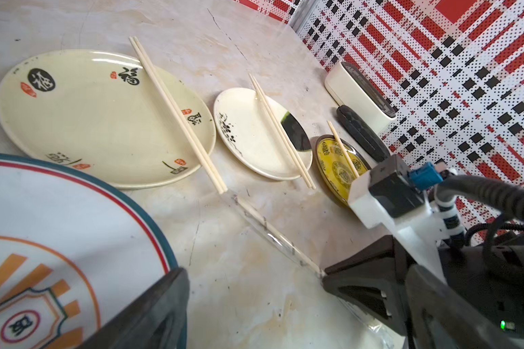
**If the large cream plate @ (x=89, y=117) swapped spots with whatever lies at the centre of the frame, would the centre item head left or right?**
left

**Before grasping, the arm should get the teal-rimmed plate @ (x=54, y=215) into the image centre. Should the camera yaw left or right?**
left

